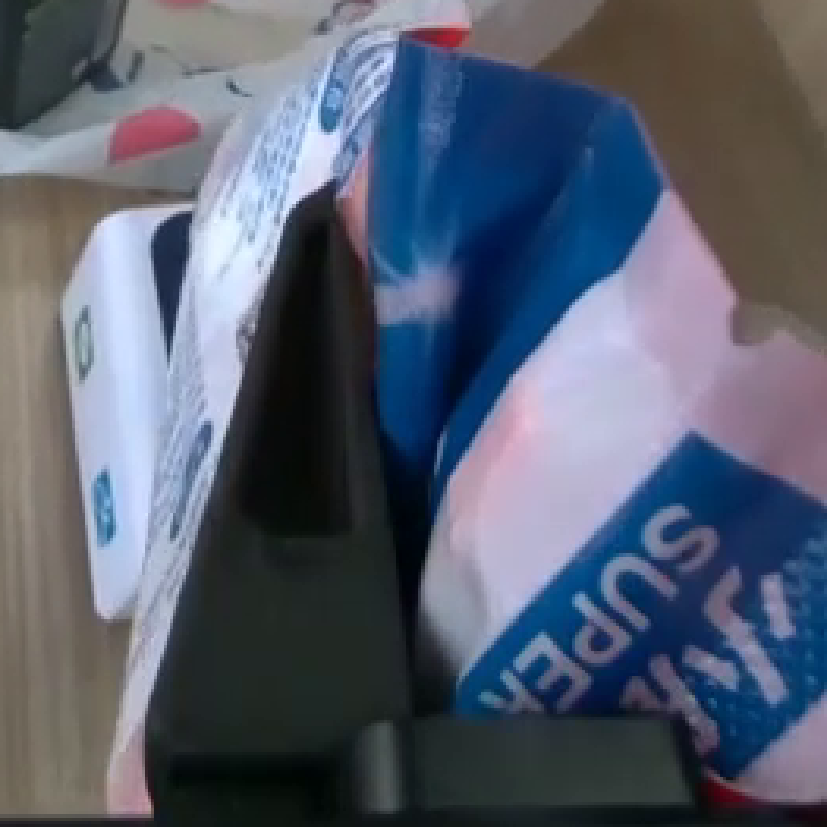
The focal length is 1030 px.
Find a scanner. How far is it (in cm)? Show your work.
Location: (124, 451)
Opposite edges: (89, 570), (132, 211)
Size in the image = √((132 - 89)² + (570 - 211)²) = 362 px
Physical size ≈ 9.0 cm
Distance = focal length × physical size / size in the image = 1030 × 9.0 / 362 = 25.6 cm
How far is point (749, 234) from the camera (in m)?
0.40
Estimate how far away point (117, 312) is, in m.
0.25
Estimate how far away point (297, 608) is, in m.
0.07
